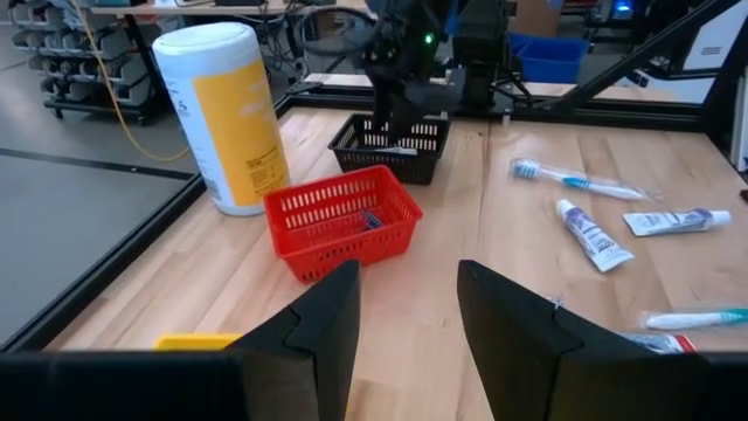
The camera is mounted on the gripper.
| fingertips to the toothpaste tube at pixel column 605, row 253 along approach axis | 261 millimeters |
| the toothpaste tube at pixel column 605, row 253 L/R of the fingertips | right |
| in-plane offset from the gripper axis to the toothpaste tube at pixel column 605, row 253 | 229 millimeters right / 118 millimeters down |
